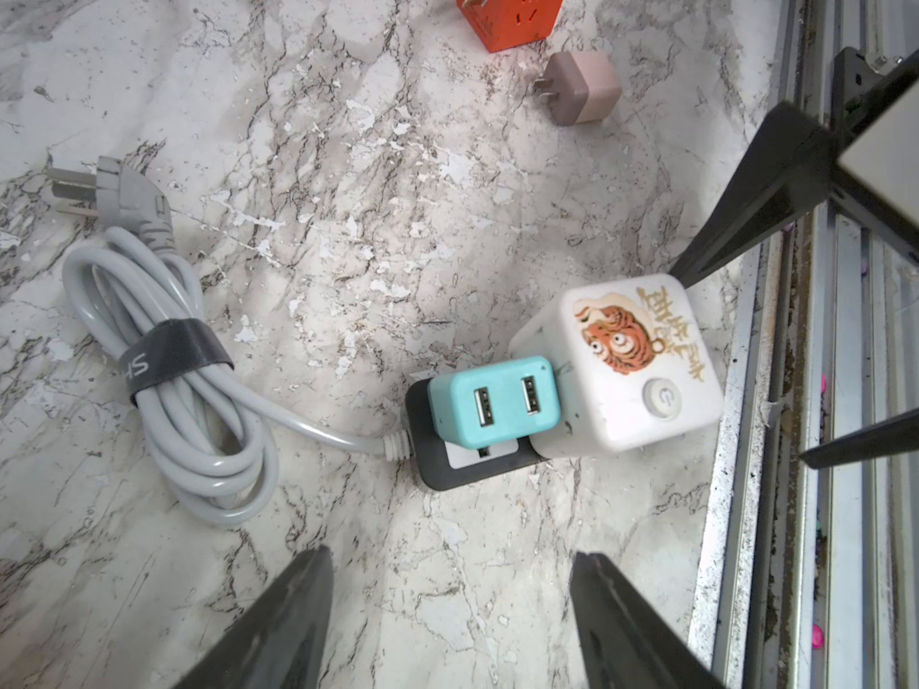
My hand camera: how far up or down to the orange cube adapter at (508, 22) from my aim? No need to be exact. Answer: Should be 16 cm up.
Is the gripper going to be short of the orange cube adapter at (508, 22) even after moving 22 cm in the direction it points? Return a boolean. Answer: true
If the gripper moves 10 cm in the direction it points, is it still short of the plug at (497, 403), or not? Return a boolean. Answer: false
